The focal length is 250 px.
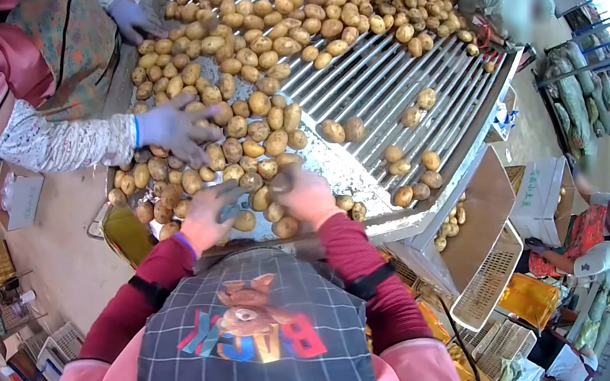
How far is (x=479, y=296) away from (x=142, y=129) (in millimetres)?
1529

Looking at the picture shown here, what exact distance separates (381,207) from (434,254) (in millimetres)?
201

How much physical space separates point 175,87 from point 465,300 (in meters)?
1.517

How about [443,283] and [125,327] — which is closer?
[125,327]

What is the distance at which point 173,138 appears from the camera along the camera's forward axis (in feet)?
1.453

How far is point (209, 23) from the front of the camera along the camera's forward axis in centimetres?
46.0

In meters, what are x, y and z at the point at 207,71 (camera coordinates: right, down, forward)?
(-0.228, -0.283, 0.521)

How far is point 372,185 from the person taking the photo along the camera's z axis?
0.580 meters

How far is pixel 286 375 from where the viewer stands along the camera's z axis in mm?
176

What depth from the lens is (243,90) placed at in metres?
0.534

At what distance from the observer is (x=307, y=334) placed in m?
0.223

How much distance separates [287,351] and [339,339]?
0.055 metres

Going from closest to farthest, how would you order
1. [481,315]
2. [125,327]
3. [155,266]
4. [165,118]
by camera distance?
[125,327], [155,266], [165,118], [481,315]

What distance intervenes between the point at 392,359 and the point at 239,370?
17.1 centimetres

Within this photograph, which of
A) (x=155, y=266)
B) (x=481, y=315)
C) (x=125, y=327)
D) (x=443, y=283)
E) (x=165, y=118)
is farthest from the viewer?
(x=481, y=315)

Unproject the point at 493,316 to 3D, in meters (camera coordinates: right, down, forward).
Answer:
(1.385, 0.912, 1.291)

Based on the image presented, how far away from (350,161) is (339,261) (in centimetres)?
25.4

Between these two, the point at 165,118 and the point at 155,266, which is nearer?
the point at 155,266

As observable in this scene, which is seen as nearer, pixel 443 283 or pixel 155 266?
pixel 155 266

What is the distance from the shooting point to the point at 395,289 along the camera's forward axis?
33.7 cm

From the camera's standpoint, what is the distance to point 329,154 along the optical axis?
0.566m

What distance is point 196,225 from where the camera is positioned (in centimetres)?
39.0

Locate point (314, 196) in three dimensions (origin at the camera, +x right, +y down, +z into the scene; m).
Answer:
(0.017, 0.009, 0.432)
